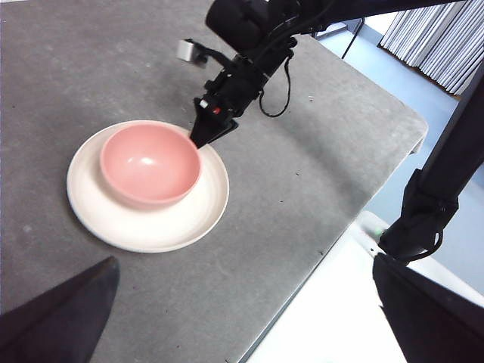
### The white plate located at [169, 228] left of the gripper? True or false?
true

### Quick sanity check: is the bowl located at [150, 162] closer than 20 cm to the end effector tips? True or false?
false

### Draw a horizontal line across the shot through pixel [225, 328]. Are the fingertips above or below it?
Above.

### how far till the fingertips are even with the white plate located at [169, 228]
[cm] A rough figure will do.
Approximately 32 cm.

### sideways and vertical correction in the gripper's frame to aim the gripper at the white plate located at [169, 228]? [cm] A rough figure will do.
11 cm to the left; 16 cm down.

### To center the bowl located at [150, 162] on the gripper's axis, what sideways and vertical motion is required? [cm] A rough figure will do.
15 cm to the left; 8 cm down.

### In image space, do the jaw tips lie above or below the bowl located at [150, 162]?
Below.

